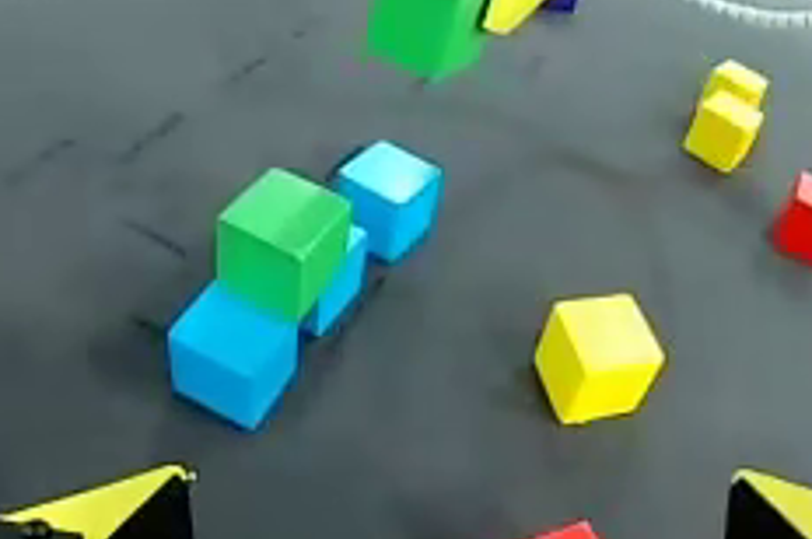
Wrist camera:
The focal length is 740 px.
Width of the yellow cube seen at column 600, row 355 please.
a: 0.042 meters
b: 0.021 meters
-> a: 0.042 meters
Estimate how far from the lens the yellow cube seen at column 600, row 355 is.
a: 0.112 meters
b: 0.231 meters
c: 0.026 meters
d: 0.054 meters
-> b: 0.231 meters
